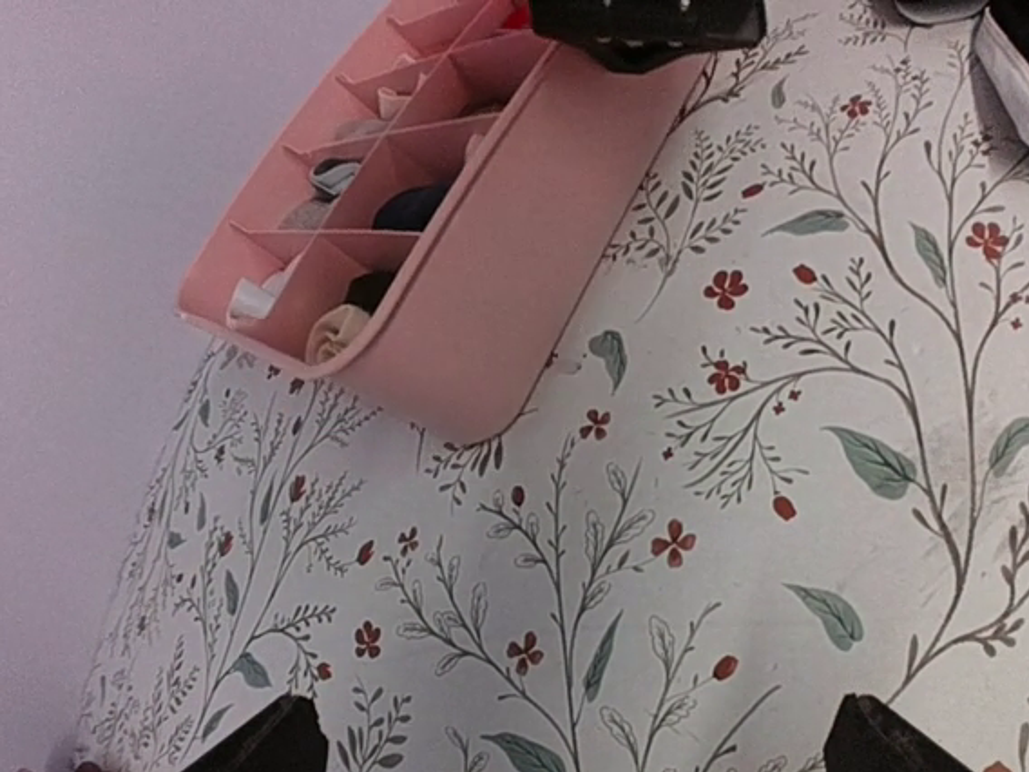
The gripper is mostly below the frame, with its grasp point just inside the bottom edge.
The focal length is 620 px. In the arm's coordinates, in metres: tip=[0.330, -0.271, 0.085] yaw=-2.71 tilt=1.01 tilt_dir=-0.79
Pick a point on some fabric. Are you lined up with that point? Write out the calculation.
Fabric: pixel (830, 448)
Going straight down, the gripper lands at: (718, 727)
Error right in the image ~ 0.042 m
Error up in the image ~ 0.077 m
Image right, in the arm's axes = (cos(yaw), sin(yaw)) = (cos(-2.71), sin(-2.71)) = (-0.908, -0.418)
Image up, in the arm's axes = (-sin(yaw), cos(yaw)) = (0.418, -0.908)
Move = error right * image right + error up * image up = 0.042 * (-0.908, -0.418) + 0.077 * (0.418, -0.908) = (-0.006, -0.087) m
New position = tip + move = (0.330, -0.271) + (-0.006, -0.087) = (0.324, -0.358) m
Length of the move = sqrt((-0.006)**2 + (-0.087)**2) = 0.087 m
Lined up (within 0.02 m)? 0.087 >= 0.02, so no
